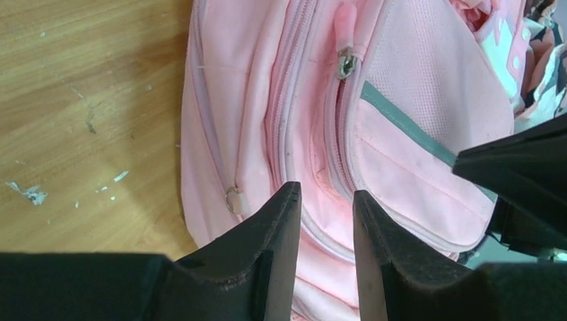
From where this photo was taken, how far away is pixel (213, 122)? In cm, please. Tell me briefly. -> Pixel (213, 122) sits about 20 cm away.
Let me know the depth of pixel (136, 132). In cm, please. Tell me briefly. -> The camera is 24 cm from pixel (136, 132).
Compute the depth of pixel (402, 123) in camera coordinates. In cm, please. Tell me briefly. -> 22 cm or so.
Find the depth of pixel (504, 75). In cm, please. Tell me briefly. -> The camera is 32 cm from pixel (504, 75).
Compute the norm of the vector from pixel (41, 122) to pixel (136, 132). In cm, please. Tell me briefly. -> About 5 cm apart.
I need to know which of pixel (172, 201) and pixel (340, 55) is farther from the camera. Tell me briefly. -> Pixel (172, 201) lies farther out.
